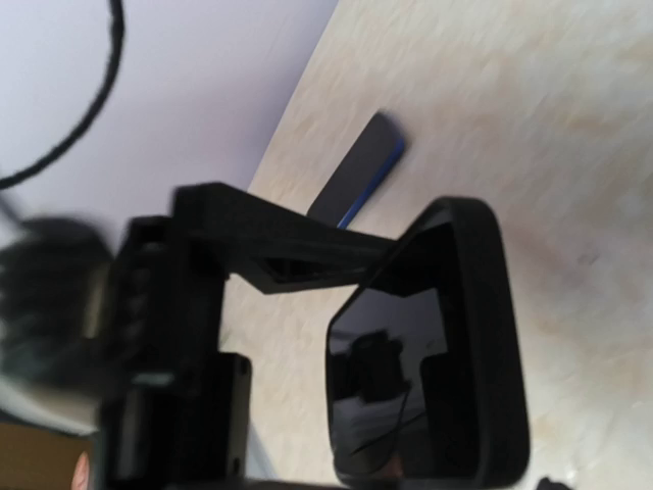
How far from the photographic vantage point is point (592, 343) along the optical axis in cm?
26.2

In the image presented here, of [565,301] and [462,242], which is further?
[565,301]

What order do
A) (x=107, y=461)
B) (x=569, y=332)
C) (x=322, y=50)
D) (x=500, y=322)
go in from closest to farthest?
(x=500, y=322) < (x=107, y=461) < (x=569, y=332) < (x=322, y=50)

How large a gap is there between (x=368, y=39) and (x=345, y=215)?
0.802 ft

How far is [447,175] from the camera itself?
16.06 inches

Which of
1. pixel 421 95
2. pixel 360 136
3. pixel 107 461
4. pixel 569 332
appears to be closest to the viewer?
pixel 107 461

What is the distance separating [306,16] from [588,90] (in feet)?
1.722

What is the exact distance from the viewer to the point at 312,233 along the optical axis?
16.8 cm

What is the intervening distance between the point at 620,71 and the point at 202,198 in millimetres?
278

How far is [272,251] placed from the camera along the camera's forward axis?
167 mm

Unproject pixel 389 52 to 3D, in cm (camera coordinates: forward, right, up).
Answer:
(54.9, 7.4, 21.1)

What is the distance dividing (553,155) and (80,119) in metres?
0.612

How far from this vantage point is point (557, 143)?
0.323m

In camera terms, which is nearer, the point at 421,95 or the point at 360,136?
the point at 421,95

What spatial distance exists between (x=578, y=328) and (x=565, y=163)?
10.8 cm

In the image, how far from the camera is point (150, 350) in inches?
6.05

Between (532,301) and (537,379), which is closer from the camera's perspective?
(537,379)

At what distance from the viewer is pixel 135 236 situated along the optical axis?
0.562 ft

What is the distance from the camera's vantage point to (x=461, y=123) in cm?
41.1

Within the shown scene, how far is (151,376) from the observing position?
15.1cm

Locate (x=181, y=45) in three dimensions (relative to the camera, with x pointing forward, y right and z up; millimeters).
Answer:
(689, -197, 279)

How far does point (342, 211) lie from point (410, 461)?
15.06 inches

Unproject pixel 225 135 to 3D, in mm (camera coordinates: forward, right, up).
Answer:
(761, -143, 164)
